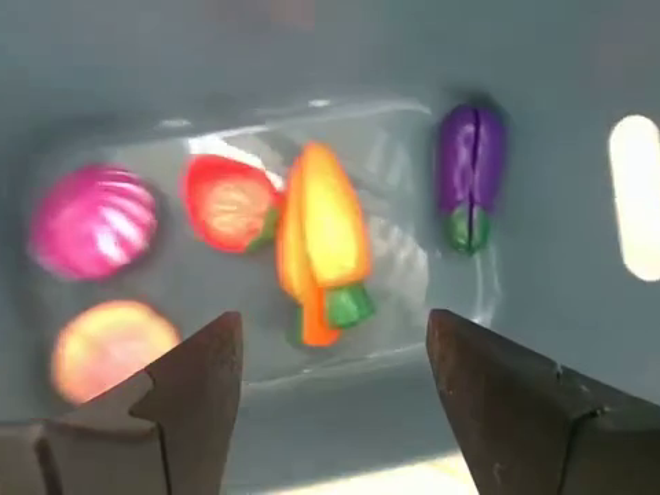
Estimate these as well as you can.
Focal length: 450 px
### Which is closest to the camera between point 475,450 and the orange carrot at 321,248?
point 475,450

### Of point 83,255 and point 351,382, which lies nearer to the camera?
point 83,255

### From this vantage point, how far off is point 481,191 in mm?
roughly 230 mm

